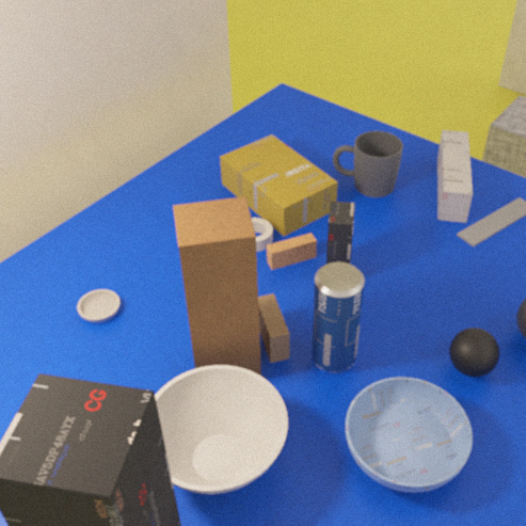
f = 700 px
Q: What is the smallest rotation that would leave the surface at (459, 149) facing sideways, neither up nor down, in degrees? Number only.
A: 90
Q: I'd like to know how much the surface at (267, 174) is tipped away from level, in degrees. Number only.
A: 0
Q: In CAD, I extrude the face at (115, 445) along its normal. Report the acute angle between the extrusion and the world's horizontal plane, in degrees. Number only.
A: 90
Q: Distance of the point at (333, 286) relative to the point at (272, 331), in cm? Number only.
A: 11
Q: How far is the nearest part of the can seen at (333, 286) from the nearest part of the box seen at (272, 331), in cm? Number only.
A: 3
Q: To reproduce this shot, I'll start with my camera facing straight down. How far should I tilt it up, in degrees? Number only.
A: 47
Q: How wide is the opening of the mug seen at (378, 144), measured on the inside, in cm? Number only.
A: 7
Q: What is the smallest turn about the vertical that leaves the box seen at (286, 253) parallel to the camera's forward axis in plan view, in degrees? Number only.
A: 70
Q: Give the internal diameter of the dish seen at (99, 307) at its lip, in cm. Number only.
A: 4
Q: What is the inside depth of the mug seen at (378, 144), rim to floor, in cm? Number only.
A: 7
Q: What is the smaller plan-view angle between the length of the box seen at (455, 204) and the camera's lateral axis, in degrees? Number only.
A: 80
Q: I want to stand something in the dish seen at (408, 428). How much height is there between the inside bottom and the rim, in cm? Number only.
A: 3
